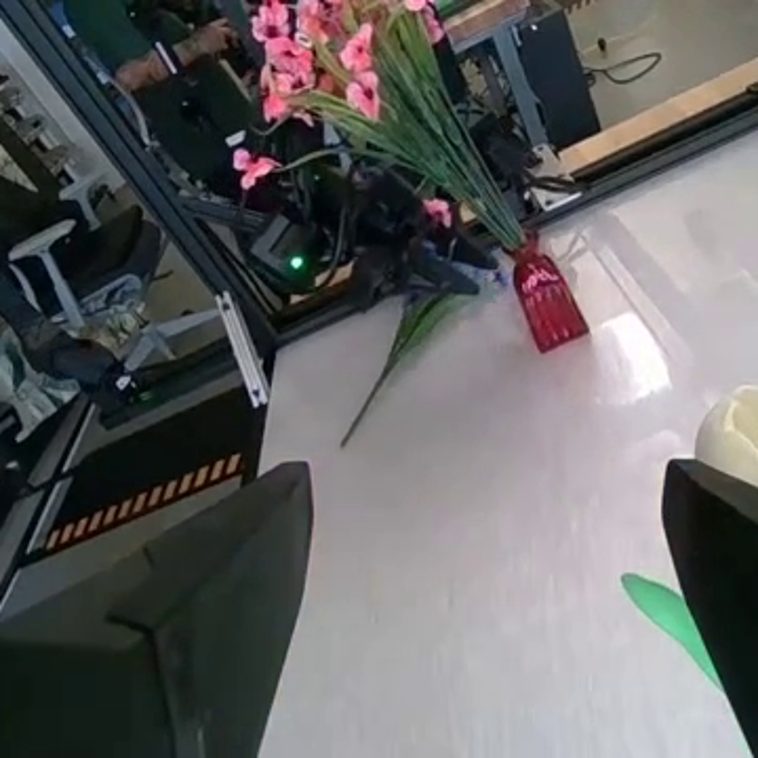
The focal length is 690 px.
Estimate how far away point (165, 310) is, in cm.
326.7
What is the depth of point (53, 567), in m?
2.324
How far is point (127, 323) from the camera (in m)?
2.994
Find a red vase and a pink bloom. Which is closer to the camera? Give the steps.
Red vase: at (556, 325), depth ≈ 65.6 cm
Pink bloom: at (361, 93), depth ≈ 53.9 cm
Compare the depths: 53.9 < 65.6
Closer: pink bloom
